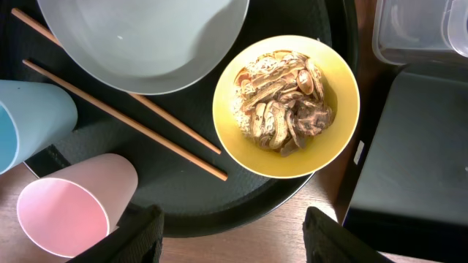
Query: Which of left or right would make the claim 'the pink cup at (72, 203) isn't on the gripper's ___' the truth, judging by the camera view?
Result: Right.
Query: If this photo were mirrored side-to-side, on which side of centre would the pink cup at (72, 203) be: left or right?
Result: Right.
